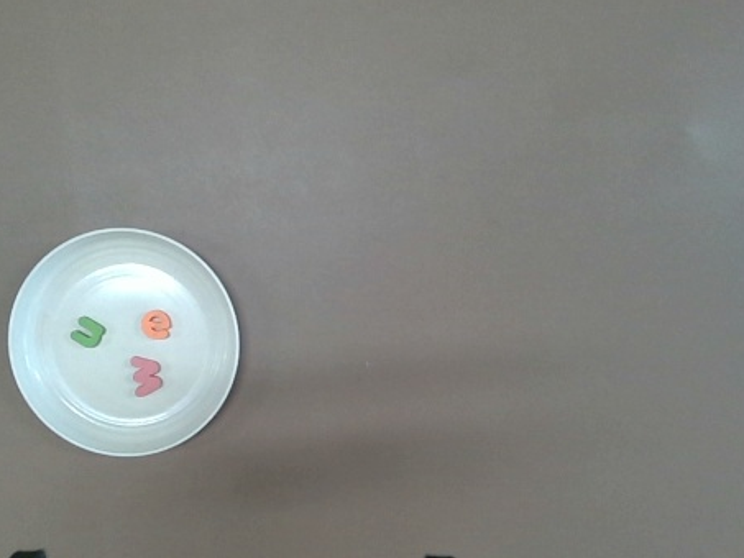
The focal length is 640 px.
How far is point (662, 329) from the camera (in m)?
0.57
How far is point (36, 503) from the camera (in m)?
0.59
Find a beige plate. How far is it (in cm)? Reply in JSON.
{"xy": [82, 414], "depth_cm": 57.0}
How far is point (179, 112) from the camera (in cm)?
54.8
